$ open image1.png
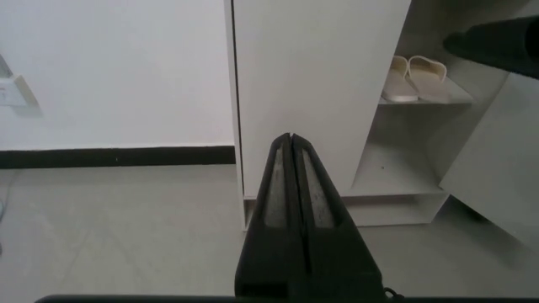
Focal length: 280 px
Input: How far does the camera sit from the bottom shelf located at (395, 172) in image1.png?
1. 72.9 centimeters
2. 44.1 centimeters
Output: 1.
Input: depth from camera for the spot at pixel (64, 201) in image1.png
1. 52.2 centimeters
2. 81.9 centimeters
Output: 2.
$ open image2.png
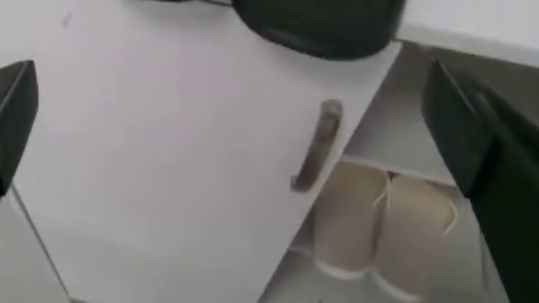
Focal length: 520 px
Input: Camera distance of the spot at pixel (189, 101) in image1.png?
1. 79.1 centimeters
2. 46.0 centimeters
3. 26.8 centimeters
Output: 1.
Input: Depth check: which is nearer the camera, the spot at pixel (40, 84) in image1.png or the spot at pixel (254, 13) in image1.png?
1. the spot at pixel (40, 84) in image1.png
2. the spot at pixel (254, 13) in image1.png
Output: 2.
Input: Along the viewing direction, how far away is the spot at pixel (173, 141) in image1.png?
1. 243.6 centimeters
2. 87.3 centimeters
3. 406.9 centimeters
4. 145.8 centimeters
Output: 2.
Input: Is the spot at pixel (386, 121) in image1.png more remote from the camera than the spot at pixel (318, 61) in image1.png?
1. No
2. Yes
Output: 2.
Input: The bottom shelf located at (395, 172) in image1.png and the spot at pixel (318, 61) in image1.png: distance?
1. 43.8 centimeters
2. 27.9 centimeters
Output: 1.
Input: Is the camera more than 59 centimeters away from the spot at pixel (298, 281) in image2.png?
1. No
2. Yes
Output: 2.
